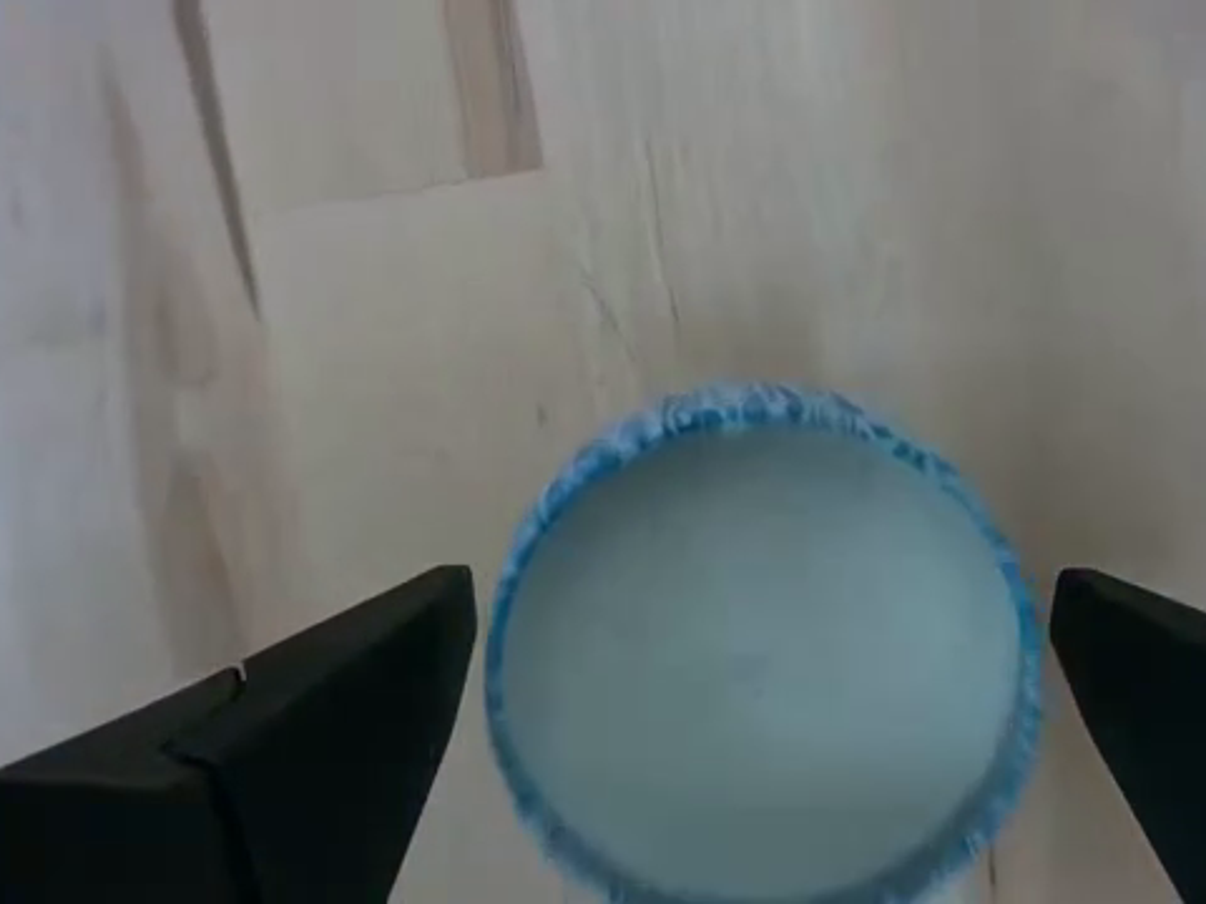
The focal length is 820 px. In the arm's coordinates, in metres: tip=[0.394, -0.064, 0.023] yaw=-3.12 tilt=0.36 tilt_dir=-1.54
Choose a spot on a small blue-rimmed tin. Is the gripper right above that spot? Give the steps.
Small blue-rimmed tin: at (953, 850)
Where the gripper would land: (771, 599)
Error right in the picture ≈ 0.016 m
Error up in the picture ≈ -0.019 m
Picture right, in the arm's axes = (cos(yaw), sin(yaw)) = (cos(-3.12), sin(-3.12)) = (-1.000, -0.022)
Picture up, in the arm's axes = (-sin(yaw), cos(yaw)) = (0.022, -1.000)
Move = error right · picture right + error up · picture up = 0.016 · (-1.000, -0.022) + (-0.019) · (0.022, -1.000) = (-0.016, 0.019) m
Goal = tip + move = (0.394, -0.064) + (-0.016, 0.019) = (0.378, -0.045) m
Length of the move = √((-0.016)² + 0.019²) = 0.025 m
Lined up (within 0.02 m)? 0.025 ≥ 0.02, so no
